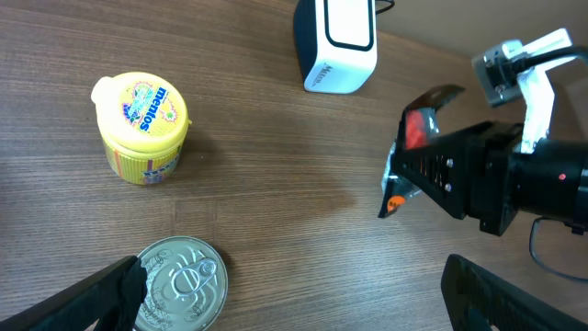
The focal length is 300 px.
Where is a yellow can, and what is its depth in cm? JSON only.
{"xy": [141, 113], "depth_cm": 18.3}
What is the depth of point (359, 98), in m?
0.420
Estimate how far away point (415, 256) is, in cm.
37.4
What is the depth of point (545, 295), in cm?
46.4
